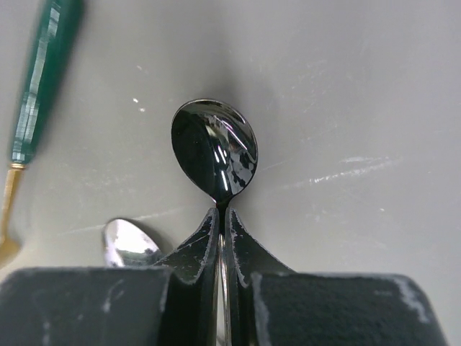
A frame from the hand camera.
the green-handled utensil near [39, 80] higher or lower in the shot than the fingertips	higher
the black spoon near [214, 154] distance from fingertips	1.5 inches
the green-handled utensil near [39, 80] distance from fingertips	4.1 inches
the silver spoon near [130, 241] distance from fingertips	2.3 inches
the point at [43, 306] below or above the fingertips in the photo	below
